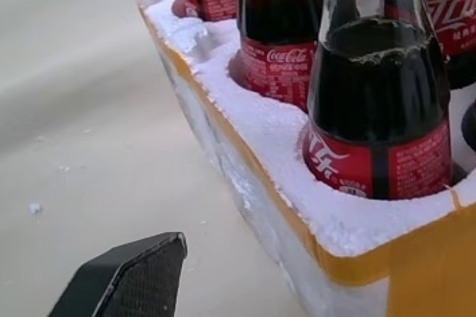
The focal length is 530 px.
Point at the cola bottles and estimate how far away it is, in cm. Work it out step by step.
Pixel: (378, 100)
Endpoints: (317, 48), (440, 48)
Apparent size = 440 − 317 = 123 px
Physical size ≈ 3.7 cm
Distance = focal length × physical size ÷ apparent size = 530 × 3.7 ÷ 123 = 15.9 cm
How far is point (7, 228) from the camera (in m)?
0.344
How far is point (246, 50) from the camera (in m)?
0.232
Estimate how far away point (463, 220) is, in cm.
16.5
